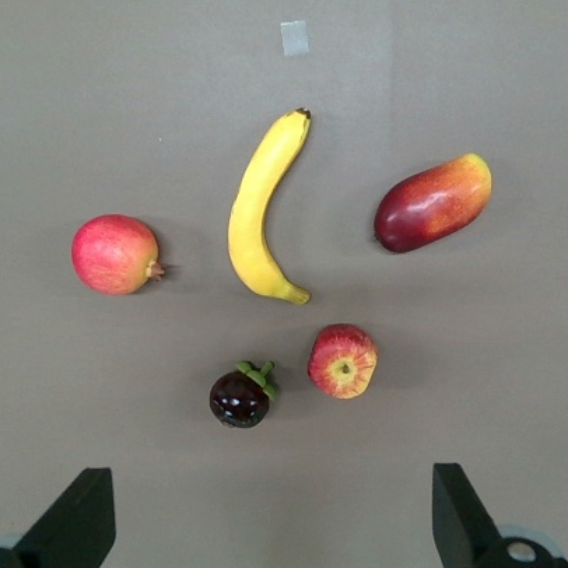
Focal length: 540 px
From the camera's view, which side of the banana should you push, left or right, to slide it toward the apple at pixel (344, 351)? -> Left.
After rotating the photo 90 degrees clockwise, is the apple higher or lower than the banana? -> Lower.
